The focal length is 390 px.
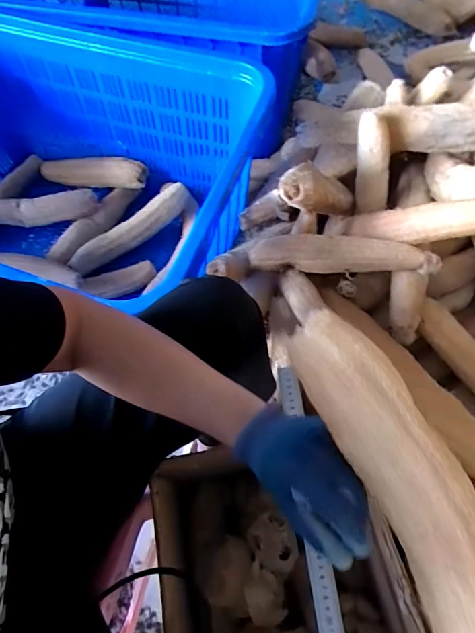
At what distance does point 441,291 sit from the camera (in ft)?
2.754

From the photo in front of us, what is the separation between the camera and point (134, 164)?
0.988 m

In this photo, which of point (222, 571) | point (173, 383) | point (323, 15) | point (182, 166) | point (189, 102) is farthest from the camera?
point (323, 15)

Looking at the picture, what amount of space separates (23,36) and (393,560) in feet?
3.838

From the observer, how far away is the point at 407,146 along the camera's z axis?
0.809 metres

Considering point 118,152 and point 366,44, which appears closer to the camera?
point 118,152

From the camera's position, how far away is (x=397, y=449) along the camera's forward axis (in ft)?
0.870

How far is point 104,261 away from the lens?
97.6cm

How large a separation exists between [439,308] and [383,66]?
972 millimetres

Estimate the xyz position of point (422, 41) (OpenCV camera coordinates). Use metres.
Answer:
(0.641, -0.951, 1.357)

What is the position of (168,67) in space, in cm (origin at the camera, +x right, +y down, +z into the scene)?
(-14.1, -50.9, 80.1)

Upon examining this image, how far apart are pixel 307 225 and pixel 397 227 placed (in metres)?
0.169

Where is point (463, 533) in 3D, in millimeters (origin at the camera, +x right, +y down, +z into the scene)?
(148, 142, 256)

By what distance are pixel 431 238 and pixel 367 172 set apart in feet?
0.702

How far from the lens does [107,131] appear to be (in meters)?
0.989

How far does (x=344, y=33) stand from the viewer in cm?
136.6

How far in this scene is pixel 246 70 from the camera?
2.440 ft

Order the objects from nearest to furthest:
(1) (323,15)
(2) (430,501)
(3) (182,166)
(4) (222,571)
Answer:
(2) (430,501) → (4) (222,571) → (3) (182,166) → (1) (323,15)

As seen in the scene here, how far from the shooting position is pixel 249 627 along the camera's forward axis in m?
0.568

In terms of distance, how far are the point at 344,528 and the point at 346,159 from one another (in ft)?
2.633

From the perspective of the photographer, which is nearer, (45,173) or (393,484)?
(393,484)

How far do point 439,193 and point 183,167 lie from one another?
60.7 centimetres

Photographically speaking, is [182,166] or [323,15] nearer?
[182,166]
